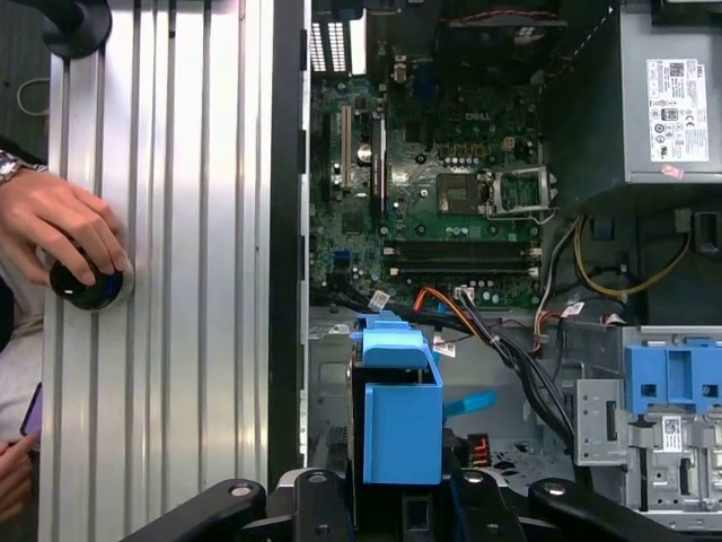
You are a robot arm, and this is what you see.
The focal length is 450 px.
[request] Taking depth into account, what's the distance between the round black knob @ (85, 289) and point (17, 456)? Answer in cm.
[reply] 36.0 centimetres
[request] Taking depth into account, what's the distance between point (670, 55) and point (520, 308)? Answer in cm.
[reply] 25.0 centimetres
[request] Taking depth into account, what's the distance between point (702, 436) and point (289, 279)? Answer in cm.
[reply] 30.8 centimetres
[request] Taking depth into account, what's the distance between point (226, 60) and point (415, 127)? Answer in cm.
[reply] 22.8 centimetres
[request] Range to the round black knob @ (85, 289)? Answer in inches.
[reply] 17.3 inches
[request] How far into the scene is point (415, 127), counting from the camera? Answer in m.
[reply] 0.473 metres
